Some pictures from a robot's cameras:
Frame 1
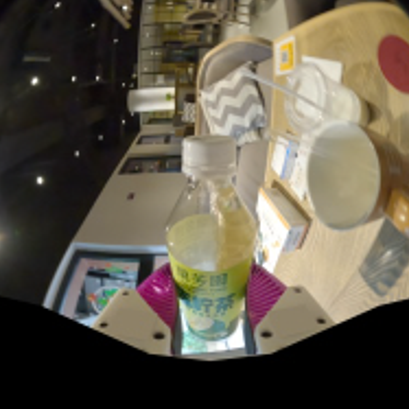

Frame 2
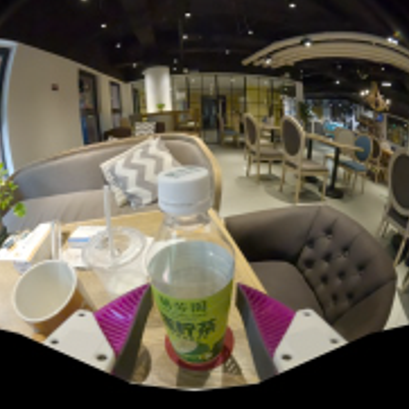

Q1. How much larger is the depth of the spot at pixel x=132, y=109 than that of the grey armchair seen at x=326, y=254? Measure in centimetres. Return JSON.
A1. {"estimate_cm": 483.2}

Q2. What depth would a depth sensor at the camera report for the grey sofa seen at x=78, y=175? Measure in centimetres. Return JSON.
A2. {"estimate_cm": 124.9}

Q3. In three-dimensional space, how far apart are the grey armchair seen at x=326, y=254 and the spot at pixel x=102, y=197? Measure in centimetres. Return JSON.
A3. {"estimate_cm": 124.8}

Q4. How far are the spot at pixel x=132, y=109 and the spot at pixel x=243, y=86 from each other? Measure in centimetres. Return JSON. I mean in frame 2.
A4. {"estimate_cm": 356.2}

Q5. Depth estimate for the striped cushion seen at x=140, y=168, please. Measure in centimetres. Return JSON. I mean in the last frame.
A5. {"estimate_cm": 111.5}

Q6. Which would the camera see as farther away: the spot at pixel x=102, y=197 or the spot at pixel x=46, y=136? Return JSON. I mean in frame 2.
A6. {"estimate": "spot at pixel x=46, y=136"}

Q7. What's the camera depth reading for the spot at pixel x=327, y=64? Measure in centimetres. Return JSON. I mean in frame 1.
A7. {"estimate_cm": 20.6}

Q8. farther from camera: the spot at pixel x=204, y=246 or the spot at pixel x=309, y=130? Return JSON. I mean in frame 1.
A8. {"estimate": "spot at pixel x=309, y=130"}

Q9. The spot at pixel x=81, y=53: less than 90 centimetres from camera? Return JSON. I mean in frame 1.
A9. {"estimate": false}

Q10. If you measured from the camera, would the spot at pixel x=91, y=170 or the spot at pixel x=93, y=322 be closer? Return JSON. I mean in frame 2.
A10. {"estimate": "spot at pixel x=93, y=322"}

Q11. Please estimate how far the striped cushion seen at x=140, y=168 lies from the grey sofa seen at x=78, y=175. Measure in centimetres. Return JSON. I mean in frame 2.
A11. {"estimate_cm": 58.7}

